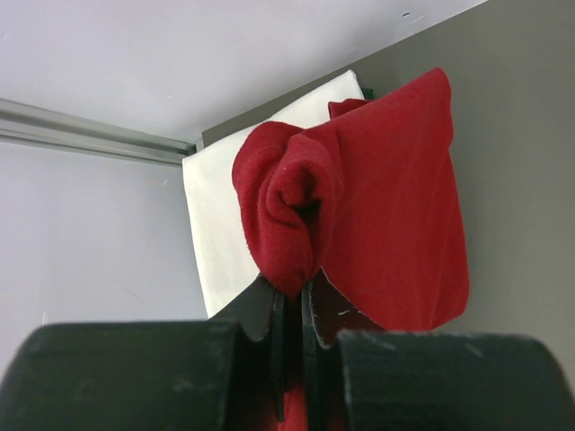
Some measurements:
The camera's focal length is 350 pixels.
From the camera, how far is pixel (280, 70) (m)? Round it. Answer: 0.37 m
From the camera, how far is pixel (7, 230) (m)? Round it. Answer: 0.33 m
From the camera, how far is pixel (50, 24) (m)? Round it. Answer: 0.25 m
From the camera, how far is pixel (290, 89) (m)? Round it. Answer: 0.41 m
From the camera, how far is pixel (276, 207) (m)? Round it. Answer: 0.10 m
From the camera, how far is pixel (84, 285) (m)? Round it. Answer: 0.38 m
